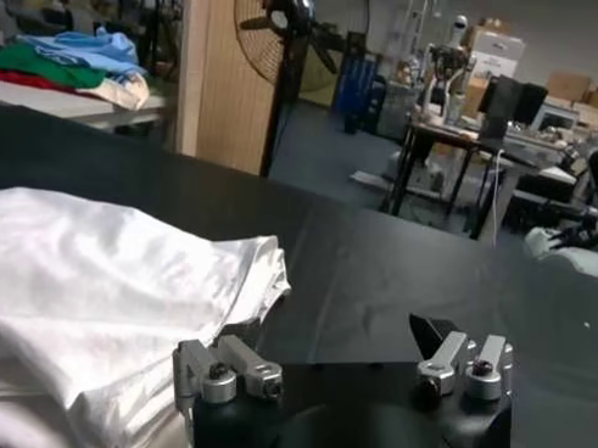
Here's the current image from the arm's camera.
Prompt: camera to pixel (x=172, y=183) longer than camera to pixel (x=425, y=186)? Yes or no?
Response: No

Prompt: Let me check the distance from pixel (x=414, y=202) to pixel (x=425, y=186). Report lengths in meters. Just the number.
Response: 0.410

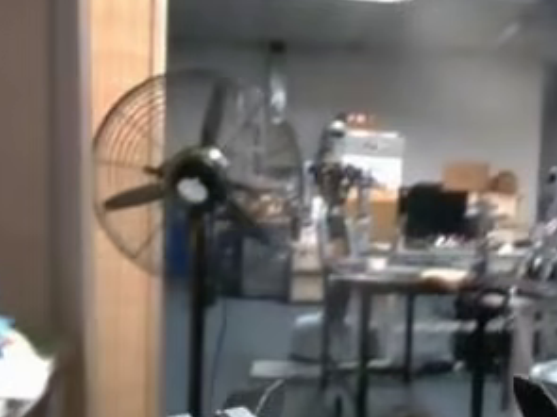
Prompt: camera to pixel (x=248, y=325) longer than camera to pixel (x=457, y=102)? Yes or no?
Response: No

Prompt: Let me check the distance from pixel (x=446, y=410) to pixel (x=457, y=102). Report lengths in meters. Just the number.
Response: 4.981

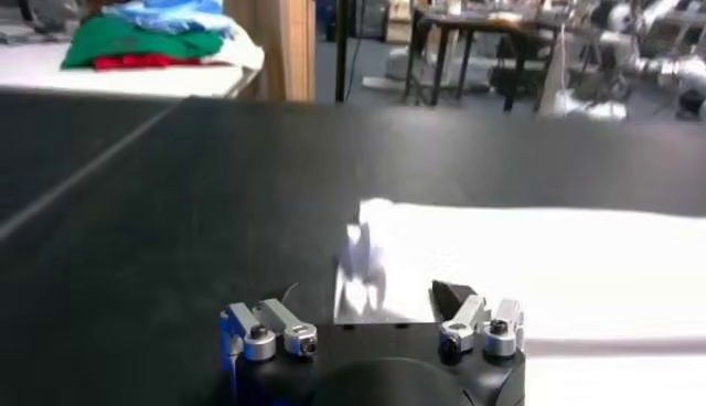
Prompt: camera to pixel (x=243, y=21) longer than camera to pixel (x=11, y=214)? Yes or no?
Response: Yes

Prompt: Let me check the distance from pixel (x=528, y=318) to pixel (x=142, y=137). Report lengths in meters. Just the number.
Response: 0.435

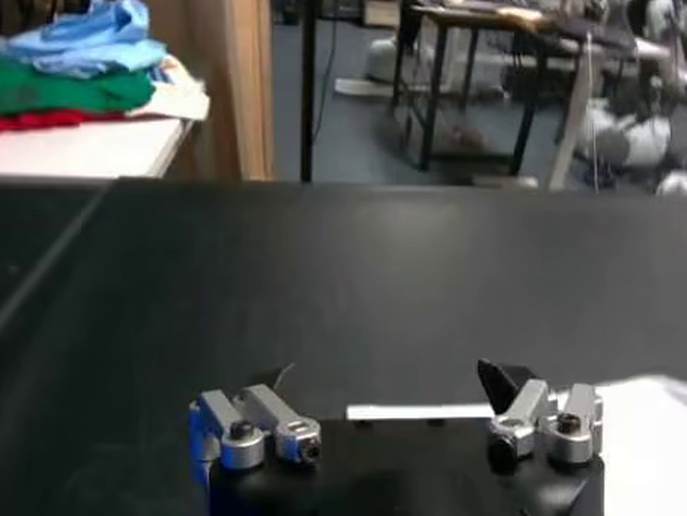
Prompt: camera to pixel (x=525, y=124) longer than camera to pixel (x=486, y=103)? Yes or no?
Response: No

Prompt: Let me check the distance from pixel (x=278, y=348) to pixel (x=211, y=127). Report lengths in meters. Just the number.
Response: 0.792

